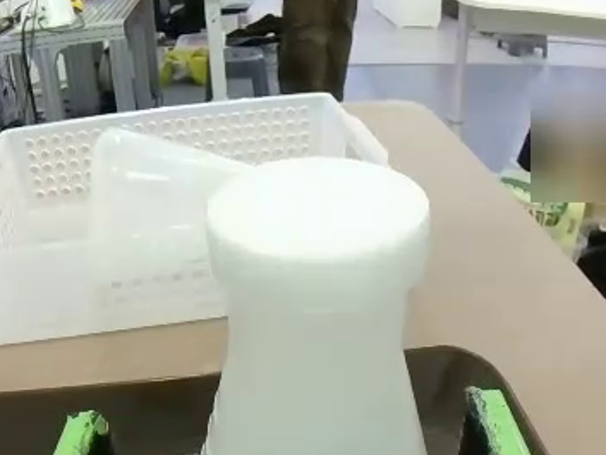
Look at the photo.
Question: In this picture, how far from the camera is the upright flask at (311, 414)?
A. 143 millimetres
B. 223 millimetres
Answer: A. 143 millimetres

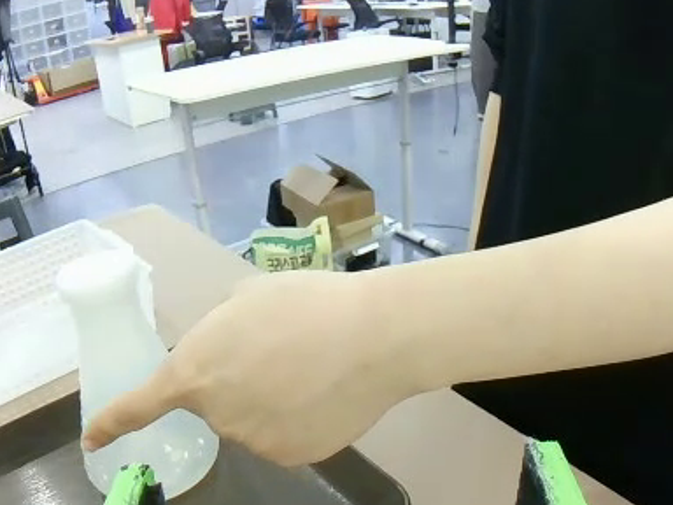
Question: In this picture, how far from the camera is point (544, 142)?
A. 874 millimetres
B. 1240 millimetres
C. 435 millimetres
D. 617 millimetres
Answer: C. 435 millimetres

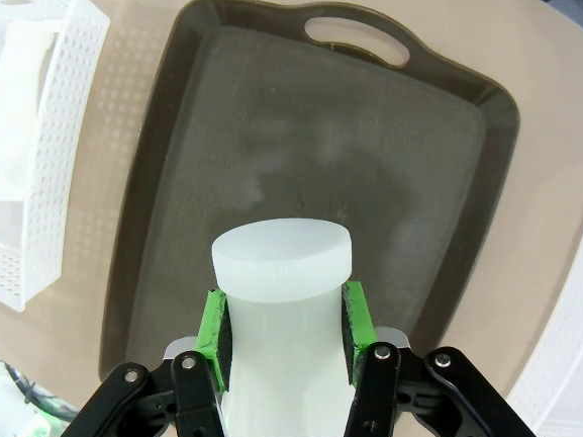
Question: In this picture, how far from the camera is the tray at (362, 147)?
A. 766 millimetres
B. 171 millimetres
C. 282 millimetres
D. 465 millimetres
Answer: C. 282 millimetres

